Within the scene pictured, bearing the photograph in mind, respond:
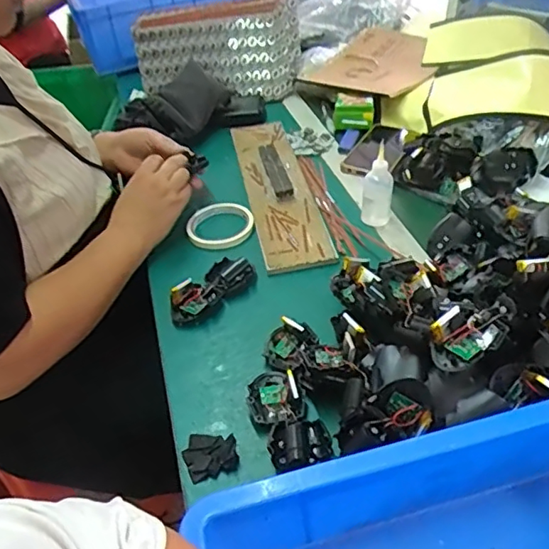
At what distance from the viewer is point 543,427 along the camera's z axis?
0.415 meters

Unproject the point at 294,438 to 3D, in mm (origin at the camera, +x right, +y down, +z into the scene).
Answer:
(17, 142, 481)

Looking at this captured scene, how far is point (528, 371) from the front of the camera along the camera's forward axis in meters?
0.442

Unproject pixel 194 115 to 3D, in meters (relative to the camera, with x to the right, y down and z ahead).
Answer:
(-0.137, -0.272, 0.954)

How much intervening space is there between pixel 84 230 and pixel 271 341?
10.98 inches

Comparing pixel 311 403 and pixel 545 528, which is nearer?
pixel 545 528

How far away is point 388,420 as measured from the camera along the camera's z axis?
43.7 cm

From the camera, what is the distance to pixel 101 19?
1.243m

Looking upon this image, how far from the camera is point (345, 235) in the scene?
2.389 feet

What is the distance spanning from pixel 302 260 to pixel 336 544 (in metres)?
0.349

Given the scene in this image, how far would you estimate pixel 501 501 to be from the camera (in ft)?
1.437

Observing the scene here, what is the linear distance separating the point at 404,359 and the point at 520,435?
11.7 cm

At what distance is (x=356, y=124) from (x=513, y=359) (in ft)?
1.943

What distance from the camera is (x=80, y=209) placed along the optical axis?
0.675 m

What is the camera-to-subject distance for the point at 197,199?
811 millimetres

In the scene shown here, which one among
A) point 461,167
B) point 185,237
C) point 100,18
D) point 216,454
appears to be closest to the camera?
point 216,454

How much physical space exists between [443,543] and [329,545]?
0.085 m

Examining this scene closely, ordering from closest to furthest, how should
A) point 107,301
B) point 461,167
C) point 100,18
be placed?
1. point 107,301
2. point 461,167
3. point 100,18

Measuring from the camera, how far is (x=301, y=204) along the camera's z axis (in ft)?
2.573

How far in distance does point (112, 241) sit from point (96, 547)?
460mm

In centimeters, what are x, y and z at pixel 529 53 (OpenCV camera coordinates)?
(38.3, -33.2, 84.3)

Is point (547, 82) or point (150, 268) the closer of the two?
point (150, 268)

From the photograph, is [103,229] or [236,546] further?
[103,229]
